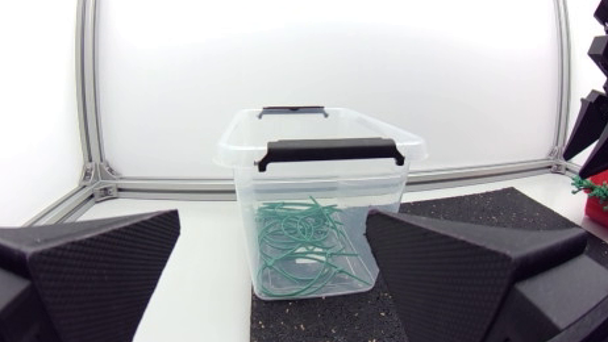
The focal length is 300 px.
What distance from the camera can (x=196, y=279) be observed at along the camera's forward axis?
34.6 centimetres

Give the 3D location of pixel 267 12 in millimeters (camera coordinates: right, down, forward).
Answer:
(-68, -319, 539)

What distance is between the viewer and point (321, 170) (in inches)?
9.57

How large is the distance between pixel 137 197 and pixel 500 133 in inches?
36.66

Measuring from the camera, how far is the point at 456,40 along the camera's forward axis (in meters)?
0.610

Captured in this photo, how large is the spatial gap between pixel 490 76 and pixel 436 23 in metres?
0.216

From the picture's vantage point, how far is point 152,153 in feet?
1.945

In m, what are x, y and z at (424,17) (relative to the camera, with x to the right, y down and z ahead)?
(0.288, -0.341, 0.584)

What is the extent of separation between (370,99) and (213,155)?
0.359 meters

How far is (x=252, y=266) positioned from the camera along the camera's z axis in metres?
0.286

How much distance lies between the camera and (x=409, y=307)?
69 millimetres

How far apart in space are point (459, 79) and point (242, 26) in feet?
1.723

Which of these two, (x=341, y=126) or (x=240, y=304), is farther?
(x=341, y=126)

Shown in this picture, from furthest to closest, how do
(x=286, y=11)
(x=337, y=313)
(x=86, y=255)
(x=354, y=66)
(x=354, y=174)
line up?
(x=354, y=66) > (x=286, y=11) > (x=337, y=313) > (x=354, y=174) > (x=86, y=255)

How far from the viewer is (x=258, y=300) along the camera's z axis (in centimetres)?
30.5

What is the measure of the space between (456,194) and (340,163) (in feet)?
1.662

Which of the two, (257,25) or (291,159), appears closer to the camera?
(291,159)

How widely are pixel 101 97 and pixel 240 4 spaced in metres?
0.370

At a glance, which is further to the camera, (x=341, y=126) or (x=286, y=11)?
(x=286, y=11)

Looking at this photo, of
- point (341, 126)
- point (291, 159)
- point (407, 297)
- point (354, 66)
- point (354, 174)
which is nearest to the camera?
point (407, 297)

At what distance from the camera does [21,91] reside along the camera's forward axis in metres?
0.309

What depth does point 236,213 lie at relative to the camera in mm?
542

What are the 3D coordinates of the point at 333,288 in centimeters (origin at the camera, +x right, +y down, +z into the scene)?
(3.5, 13.0, 31.2)
